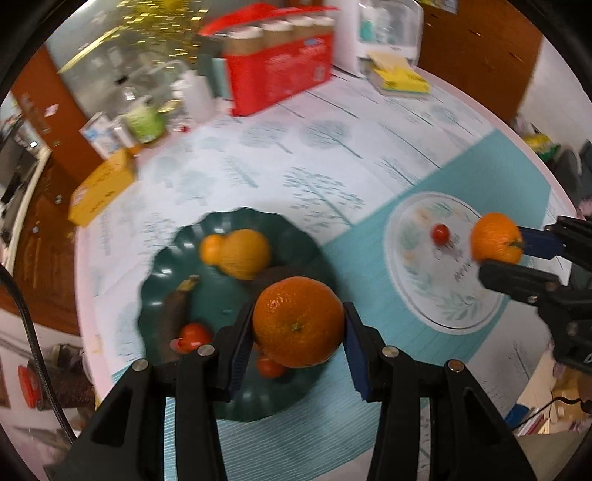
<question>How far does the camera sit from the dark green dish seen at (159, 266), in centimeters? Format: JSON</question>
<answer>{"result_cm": 25.3}</answer>
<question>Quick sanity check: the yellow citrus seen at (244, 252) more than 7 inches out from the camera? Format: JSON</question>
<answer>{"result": true}</answer>
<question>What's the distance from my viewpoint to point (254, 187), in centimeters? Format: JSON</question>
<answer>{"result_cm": 31.9}</answer>
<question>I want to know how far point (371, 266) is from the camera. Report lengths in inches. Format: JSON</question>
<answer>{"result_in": 10.0}</answer>
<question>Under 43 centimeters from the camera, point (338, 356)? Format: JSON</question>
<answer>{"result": true}</answer>
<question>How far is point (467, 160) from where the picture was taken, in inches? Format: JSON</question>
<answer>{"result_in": 12.5}</answer>
